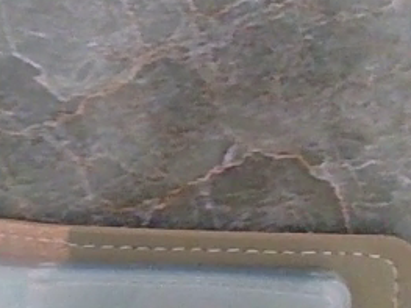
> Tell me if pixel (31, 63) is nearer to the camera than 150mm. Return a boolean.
True
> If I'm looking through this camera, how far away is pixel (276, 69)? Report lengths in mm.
Approximately 101mm
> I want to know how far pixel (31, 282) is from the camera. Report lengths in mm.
Approximately 112mm
